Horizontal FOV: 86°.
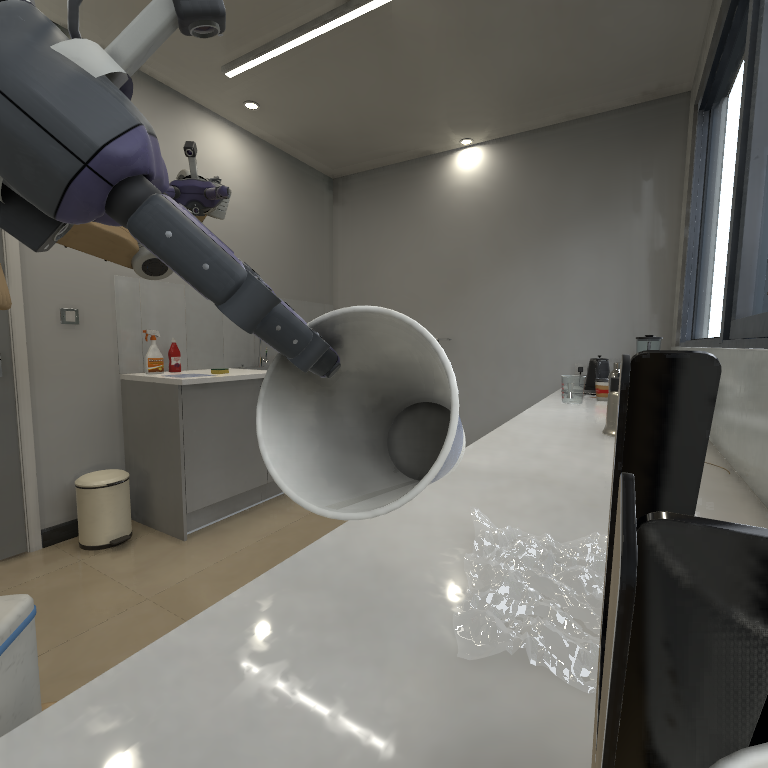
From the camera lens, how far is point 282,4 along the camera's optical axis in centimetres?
200.1

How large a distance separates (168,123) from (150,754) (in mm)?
3304

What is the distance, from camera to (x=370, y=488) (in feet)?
0.761

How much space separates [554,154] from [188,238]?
363.8cm

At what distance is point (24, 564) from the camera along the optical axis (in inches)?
80.43

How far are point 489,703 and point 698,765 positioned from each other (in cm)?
28.3

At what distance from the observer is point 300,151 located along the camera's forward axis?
3.537 m

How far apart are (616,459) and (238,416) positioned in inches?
102.09

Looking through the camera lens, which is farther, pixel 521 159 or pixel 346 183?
pixel 346 183

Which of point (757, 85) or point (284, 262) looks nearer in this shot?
point (757, 85)

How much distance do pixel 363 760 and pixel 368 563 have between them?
10.88 inches

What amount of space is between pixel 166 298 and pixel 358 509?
2.982m

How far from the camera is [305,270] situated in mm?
3854

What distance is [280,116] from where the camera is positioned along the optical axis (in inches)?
117.81

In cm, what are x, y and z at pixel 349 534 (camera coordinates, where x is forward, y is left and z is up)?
(67.0, 5.6, -24.5)

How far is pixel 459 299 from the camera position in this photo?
139.59 inches

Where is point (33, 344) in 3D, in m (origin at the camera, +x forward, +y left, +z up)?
(2.127, 1.816, 0.205)

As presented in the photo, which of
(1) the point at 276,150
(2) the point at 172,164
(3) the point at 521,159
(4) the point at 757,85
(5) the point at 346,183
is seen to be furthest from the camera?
(5) the point at 346,183

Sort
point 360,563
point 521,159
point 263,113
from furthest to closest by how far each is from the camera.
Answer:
point 521,159, point 263,113, point 360,563

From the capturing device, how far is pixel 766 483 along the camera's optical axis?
0.805m

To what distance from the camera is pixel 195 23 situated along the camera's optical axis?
0.154 meters

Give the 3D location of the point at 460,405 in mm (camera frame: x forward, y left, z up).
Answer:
(3618, -674, -189)

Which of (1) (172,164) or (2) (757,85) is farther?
(1) (172,164)
